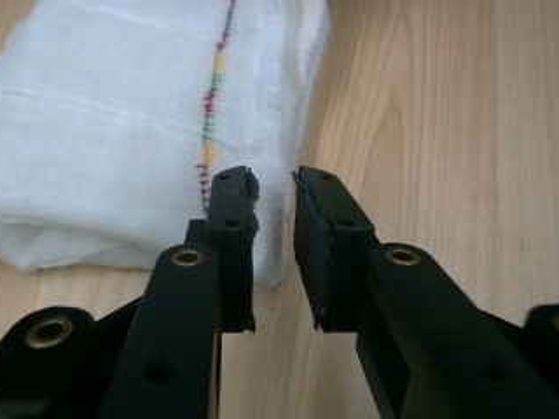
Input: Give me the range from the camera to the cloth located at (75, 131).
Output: It's 12.8 cm away.
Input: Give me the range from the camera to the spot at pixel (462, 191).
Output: It's 14.4 cm away.
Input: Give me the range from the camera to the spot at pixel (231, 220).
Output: It's 8.0 cm away.
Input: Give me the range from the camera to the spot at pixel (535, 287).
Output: It's 13.0 cm away.
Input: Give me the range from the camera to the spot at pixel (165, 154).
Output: It's 12.8 cm away.
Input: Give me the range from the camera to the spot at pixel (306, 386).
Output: It's 12.0 cm away.
